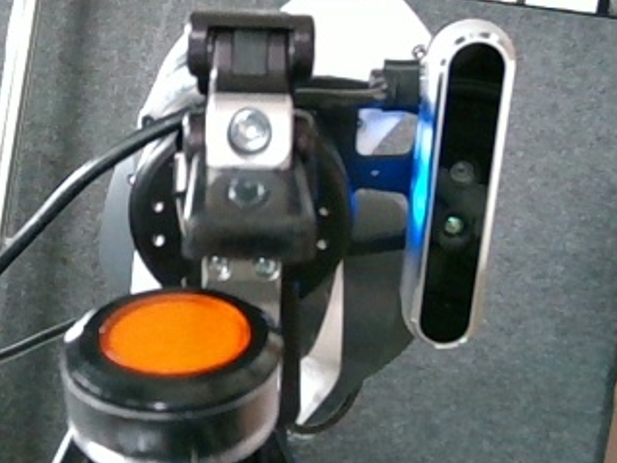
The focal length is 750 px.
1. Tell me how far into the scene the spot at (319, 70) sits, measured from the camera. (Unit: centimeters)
25.5
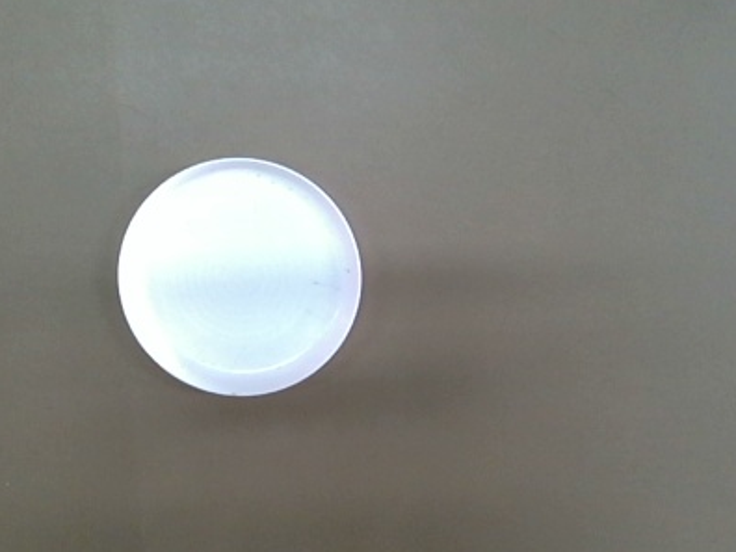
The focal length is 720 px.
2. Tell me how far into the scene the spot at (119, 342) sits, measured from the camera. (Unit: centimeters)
56.3
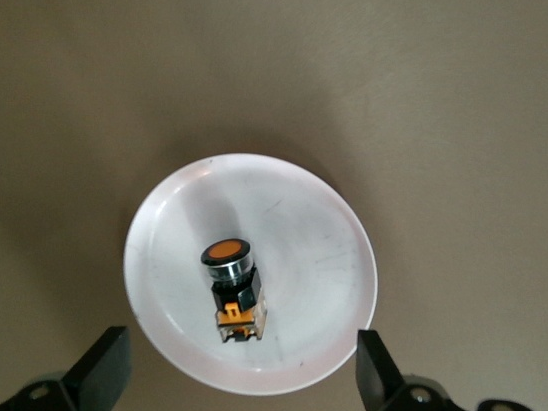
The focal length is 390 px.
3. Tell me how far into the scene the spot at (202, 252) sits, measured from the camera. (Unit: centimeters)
29.6
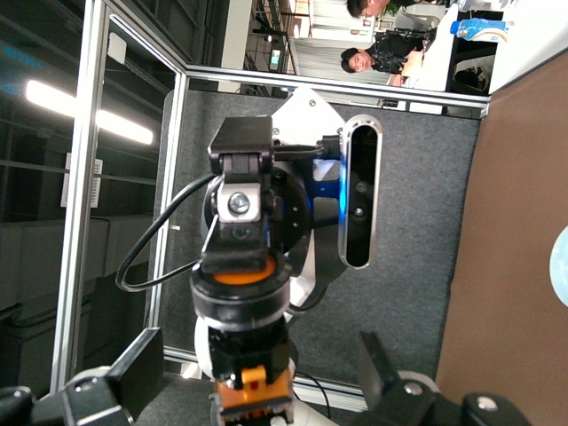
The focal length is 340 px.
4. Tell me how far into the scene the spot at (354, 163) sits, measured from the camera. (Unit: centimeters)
24.1
